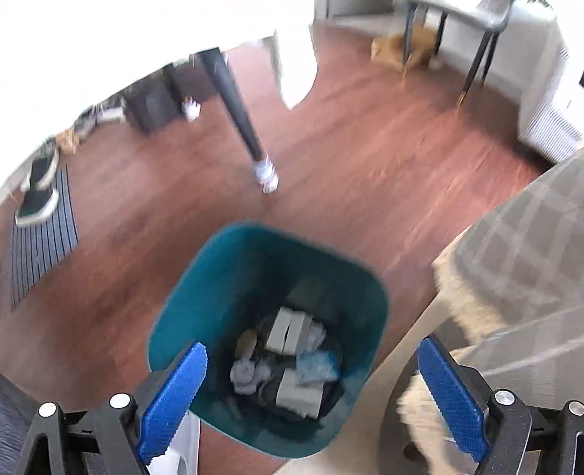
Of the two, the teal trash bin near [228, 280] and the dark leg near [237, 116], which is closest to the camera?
Looks like the teal trash bin.
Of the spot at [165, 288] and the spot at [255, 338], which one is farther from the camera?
The spot at [165, 288], it's more distant.
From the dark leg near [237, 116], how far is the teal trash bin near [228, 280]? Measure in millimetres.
It's about 361 mm.
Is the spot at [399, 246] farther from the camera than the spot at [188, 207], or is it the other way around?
Probably the spot at [188, 207].
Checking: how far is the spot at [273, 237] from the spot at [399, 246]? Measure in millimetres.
~399 mm
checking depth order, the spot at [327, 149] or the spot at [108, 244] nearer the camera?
Going with the spot at [108, 244].
